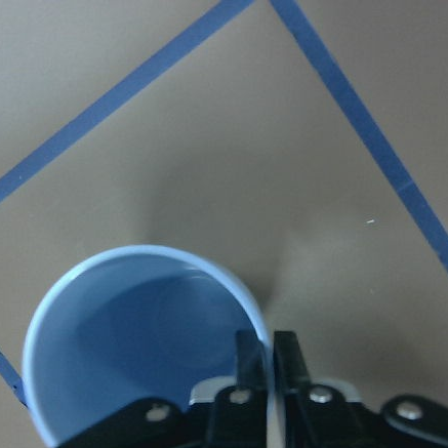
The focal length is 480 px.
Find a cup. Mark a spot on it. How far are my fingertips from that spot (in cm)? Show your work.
Where the fingertips would meet: at (267, 360), depth ≈ 15.9 cm
Cup: at (140, 322), depth ≈ 24.2 cm
Ahead = object depth - fingertip depth = 24.2 - 15.9 = 8.3 cm
Right of the fingertips ≈ -5.8 cm
Down from the fingertips ≈ 0.1 cm
Distance = √(ahead² + right² + down²) = √(8.3² + (-5.8)² + 0.1²) = 10.1 cm
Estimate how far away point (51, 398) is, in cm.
18.5
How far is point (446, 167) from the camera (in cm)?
22.7
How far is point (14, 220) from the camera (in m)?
0.260
